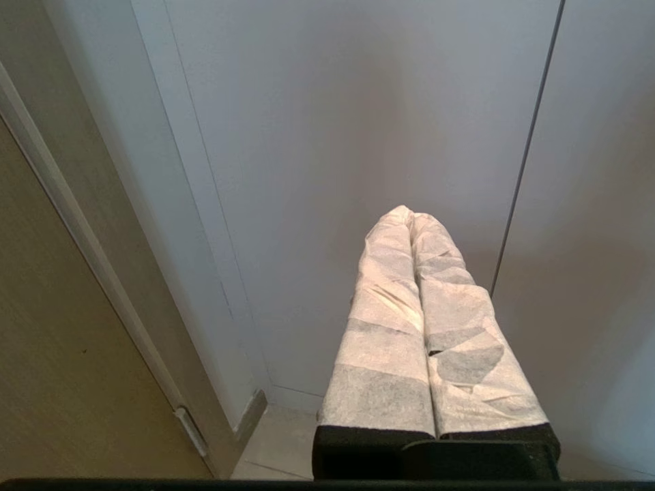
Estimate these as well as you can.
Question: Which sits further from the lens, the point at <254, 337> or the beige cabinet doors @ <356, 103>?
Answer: The point at <254, 337>.

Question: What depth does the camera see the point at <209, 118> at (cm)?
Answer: About 63.4 centimetres.

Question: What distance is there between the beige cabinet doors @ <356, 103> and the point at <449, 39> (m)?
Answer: About 0.133 metres.

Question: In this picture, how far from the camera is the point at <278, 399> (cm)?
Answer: About 116.9 centimetres.

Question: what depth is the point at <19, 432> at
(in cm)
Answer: About 51.5 centimetres.

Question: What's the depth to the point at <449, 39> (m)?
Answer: About 0.468 metres.

